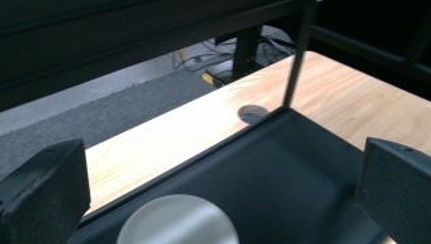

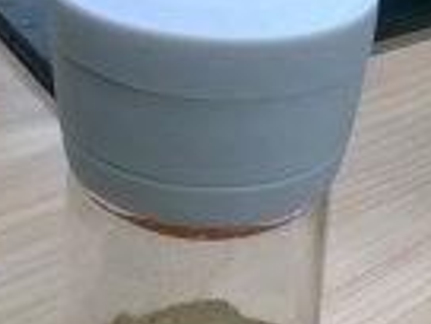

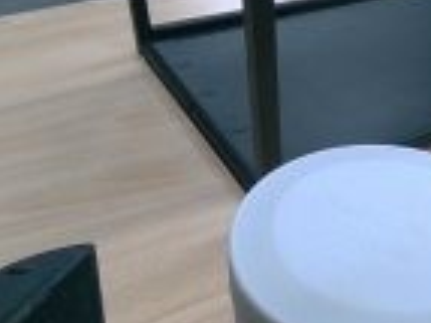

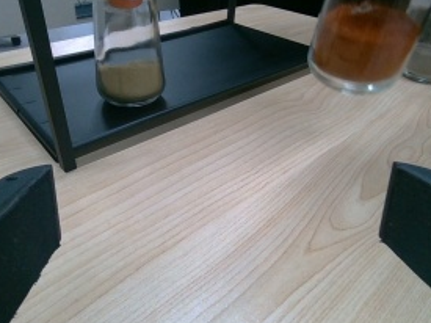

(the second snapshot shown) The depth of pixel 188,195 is 0.134 meters.
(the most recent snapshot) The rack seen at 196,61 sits 0.474 meters from the camera.
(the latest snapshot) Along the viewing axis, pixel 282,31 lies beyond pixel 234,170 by 0.360 meters.
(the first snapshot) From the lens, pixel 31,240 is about 0.060 meters away.
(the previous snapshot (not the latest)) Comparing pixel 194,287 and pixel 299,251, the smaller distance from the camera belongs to pixel 299,251.
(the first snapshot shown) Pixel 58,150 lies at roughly 0.080 meters from the camera.
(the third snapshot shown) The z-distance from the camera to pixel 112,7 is 0.615 meters.
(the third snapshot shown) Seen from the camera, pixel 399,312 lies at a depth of 0.120 meters.
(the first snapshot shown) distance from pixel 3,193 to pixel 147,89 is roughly 1.665 meters
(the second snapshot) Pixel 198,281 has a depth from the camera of 0.148 meters.
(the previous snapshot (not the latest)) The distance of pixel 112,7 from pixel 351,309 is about 0.531 meters.
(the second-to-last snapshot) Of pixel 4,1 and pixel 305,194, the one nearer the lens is pixel 305,194.
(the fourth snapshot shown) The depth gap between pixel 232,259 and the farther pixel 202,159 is 0.087 meters.
